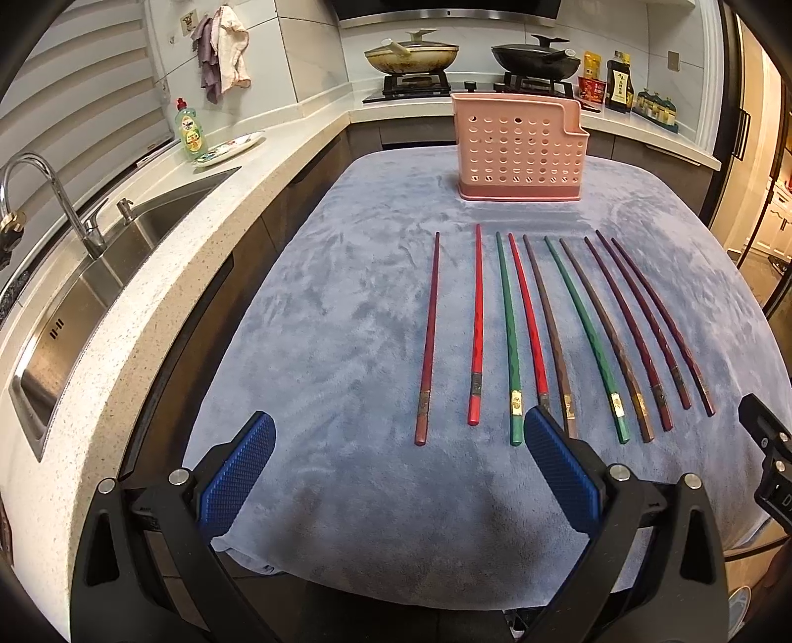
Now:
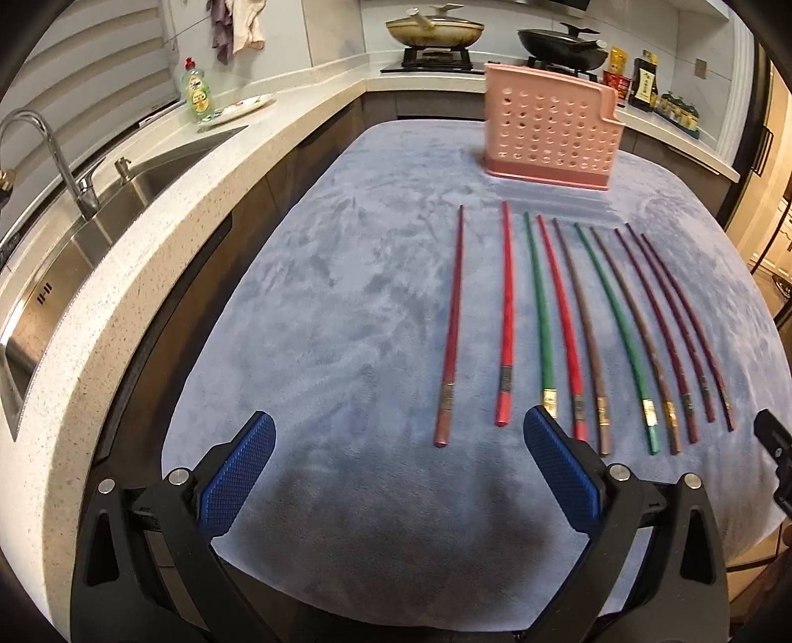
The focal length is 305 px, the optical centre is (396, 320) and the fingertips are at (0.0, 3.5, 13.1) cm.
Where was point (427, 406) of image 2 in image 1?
[408, 412]
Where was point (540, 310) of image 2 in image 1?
[508, 322]
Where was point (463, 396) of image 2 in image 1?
[439, 402]
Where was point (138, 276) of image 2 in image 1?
[155, 313]
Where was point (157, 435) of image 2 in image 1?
[177, 451]
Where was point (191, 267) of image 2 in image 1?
[199, 304]
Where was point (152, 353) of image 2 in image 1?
[169, 381]
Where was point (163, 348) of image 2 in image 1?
[178, 377]
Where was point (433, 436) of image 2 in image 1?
[414, 437]
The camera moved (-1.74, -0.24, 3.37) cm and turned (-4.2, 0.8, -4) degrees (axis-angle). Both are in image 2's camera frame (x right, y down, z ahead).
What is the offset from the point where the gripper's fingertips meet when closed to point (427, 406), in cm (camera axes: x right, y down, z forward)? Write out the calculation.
Match in image 1: (408, 412)
Lens distortion: small
Corrected for the turn = (408, 412) rotated by (4.2, -0.8, 4) degrees = (398, 389)
Shift in x = 398 - 427 = -29 px
Pixels from centre = 398 - 396 = 2 px
Depth = (focal length * move right - pixels from centre * move ahead) / shift = (305 * (-1.74) - 2 * 3.37) / (-29) = (-530.7 - 6.74) / (-29) = -537.44 / (-29) = 18.5 cm
Right of the camera ~ 1.9 cm
Down from the camera ~ 5.4 cm
Offset = (right, down, depth) - fingertips = (1.9, 5.4, 18.5) - (0.0, 3.5, 13.1) = (1.9, 1.9, 5.4) cm
Between the fingers? no
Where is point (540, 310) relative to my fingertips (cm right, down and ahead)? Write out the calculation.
Match in image 1: (508, 322)
Lens distortion: too large to triangulate
Depth ~ 21.2 cm
Right of the camera ~ 10.8 cm
Down from the camera ~ -0.8 cm
Offset = (right, down, depth) - fingertips = (10.8, -0.8, 21.2) - (0.0, 3.5, 13.1) = (10.8, -4.3, 8.1) cm
Between the fingers? no
